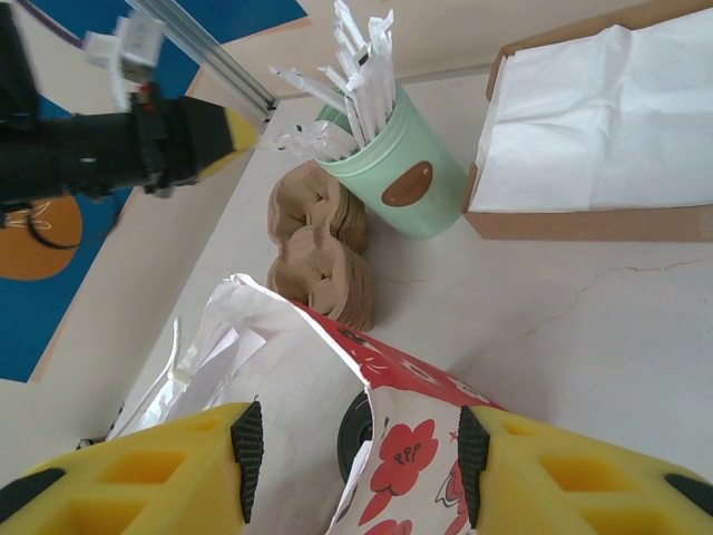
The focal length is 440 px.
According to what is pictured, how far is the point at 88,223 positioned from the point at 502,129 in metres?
0.66

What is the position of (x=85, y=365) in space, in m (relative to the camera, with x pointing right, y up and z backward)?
(-0.467, -0.169, -0.753)

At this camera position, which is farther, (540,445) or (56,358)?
(56,358)

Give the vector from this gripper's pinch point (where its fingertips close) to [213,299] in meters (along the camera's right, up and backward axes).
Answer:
(-0.076, 0.017, -0.136)

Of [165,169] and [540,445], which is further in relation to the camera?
[165,169]

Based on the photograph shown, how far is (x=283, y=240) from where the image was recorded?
1.663 feet

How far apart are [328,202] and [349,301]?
0.525ft

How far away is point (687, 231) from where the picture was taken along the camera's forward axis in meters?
0.33

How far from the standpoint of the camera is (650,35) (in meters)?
0.39

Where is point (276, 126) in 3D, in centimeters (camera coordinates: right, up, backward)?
(-14.6, 26.5, -82.1)

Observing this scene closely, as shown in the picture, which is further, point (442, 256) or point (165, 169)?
point (442, 256)

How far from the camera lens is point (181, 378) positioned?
237mm

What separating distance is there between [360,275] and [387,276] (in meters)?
0.07

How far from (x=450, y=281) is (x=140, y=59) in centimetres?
34.0

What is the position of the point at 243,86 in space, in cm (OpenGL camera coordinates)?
(-21.8, 35.7, -85.8)

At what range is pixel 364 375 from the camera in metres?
0.17

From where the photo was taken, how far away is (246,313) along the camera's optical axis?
0.25 m

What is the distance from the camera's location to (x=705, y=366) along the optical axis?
30.7 cm

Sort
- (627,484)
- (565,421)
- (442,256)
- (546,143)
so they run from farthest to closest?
(442,256) > (546,143) > (565,421) > (627,484)

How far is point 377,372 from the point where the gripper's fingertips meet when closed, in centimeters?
8.4

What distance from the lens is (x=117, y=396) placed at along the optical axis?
0.81 meters

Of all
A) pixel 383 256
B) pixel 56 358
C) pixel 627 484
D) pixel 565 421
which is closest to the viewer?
pixel 627 484

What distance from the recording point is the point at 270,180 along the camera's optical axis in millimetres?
752

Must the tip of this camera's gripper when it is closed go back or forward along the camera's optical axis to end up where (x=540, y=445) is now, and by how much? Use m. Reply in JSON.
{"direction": "back", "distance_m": 0.022}

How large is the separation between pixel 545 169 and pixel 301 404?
29.2cm

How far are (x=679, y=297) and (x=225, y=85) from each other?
813mm

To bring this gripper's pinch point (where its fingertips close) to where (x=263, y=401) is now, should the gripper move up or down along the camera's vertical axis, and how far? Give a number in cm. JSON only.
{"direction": "down", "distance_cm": 6.0}
